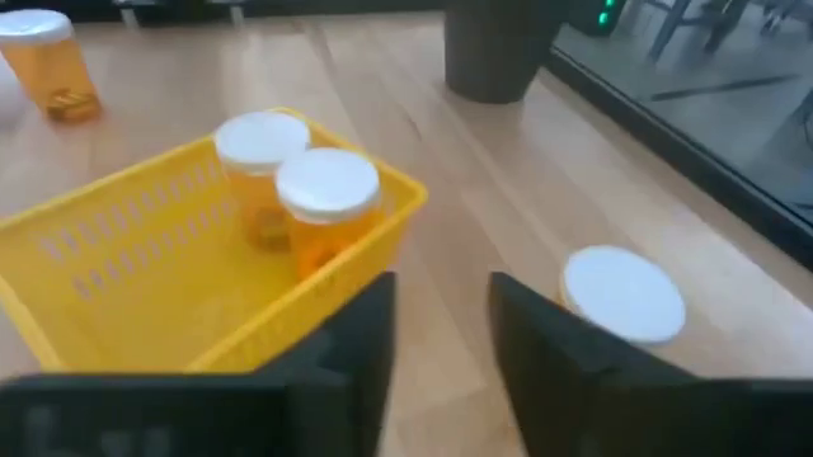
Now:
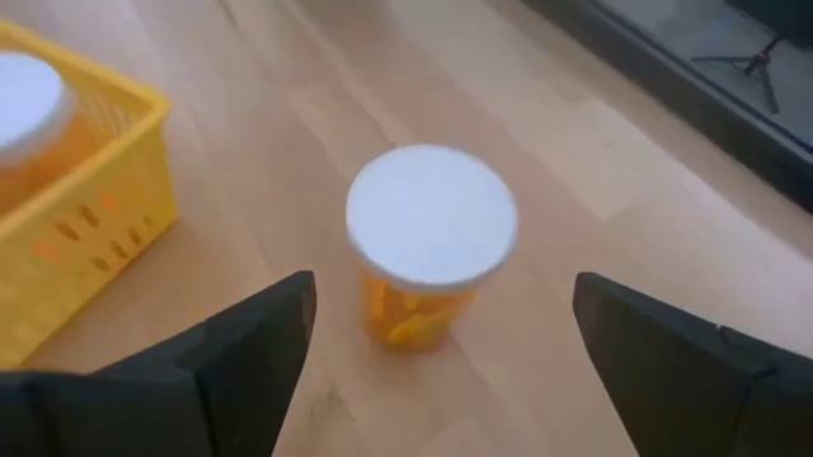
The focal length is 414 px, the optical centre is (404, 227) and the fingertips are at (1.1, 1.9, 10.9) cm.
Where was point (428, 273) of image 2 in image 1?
[632, 332]
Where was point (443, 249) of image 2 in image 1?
[640, 318]
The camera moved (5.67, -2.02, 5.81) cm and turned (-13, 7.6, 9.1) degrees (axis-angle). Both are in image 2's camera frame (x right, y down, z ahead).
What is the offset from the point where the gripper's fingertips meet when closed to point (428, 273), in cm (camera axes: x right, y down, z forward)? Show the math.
In image 1: (632, 332)
Lens distortion: small
With the camera's turn undone = (632, 332) rotated by (13, -7.6, -9.1) degrees = (566, 203)
Parallax in x = 566 - 428 = 138 px
Pixels from centre = 566 - 404 = 162 px
Depth = (focal length * move right - pixels from centre * move ahead) / parallax = (414 * 5.67 - 162 * 5.81) / 138 = (2347.38 - 941.22) / 138 = 1406.16 / 138 = 10.2 cm
Right of the camera = (x - centre x) * depth / focal length = (428 - 404) * 10.2 / 414 = 0.6 cm
Down from the camera = (y - centre y) * depth / focal length = (273 - 227) * 10.2 / 414 = 1.1 cm
Offset = (right, down, depth) - fingertips = (0.6, 1.1, 10.2) - (1.1, 1.9, 10.9) = (-0.5, -0.8, -0.7) cm
Between the fingers? yes
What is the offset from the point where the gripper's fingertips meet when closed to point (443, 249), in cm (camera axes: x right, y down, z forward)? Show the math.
In image 1: (640, 318)
Lens distortion: small
With the camera's turn undone = (640, 318) rotated by (13, -7.6, -9.1) degrees = (573, 189)
Parallax in x = 573 - 443 = 130 px
Pixels from centre = 573 - 404 = 169 px
Depth = (focal length * move right - pixels from centre * move ahead) / parallax = (414 * 5.67 - 169 * 5.81) / 130 = (2347.38 - 981.89) / 130 = 1365.49 / 130 = 10.5 cm
Right of the camera = (x - centre x) * depth / focal length = (443 - 404) * 10.5 / 414 = 1.0 cm
Down from the camera = (y - centre y) * depth / focal length = (249 - 227) * 10.5 / 414 = 0.6 cm
Offset = (right, down, depth) - fingertips = (1.0, 0.6, 10.5) - (1.1, 1.9, 10.9) = (-0.1, -1.3, -0.4) cm
Between the fingers? maybe
